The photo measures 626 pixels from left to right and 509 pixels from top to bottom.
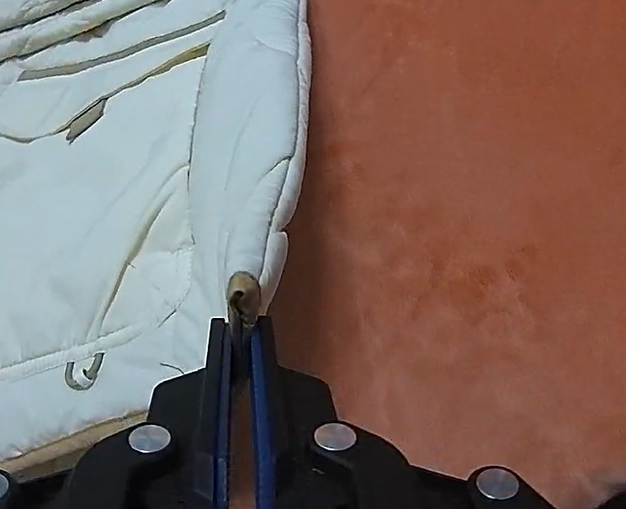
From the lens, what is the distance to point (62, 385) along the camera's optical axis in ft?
0.537

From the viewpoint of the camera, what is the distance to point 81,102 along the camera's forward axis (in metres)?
0.255

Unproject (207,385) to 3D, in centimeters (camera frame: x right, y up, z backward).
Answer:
(-2.0, -2.6, -9.9)

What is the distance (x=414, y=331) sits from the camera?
195 millimetres

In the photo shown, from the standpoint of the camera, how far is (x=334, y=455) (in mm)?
80

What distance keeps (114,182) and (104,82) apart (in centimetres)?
7.7

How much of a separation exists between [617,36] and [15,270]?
34.8 centimetres

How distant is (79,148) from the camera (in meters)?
0.239

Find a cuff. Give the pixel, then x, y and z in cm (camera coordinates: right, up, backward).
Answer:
(242, 294), at (-1.8, -1.0, -13.4)

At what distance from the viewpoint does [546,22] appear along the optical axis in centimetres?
26.3

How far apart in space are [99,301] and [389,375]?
11.2 centimetres

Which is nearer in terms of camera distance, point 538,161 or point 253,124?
point 253,124

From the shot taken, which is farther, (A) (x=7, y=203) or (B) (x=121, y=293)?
(A) (x=7, y=203)

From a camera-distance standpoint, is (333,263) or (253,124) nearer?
(253,124)

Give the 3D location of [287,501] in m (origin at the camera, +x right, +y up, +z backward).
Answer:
(-0.003, -0.038, -0.074)

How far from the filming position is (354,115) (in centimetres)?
25.2

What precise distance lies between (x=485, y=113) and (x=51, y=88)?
0.241m

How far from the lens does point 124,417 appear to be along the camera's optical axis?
149 millimetres
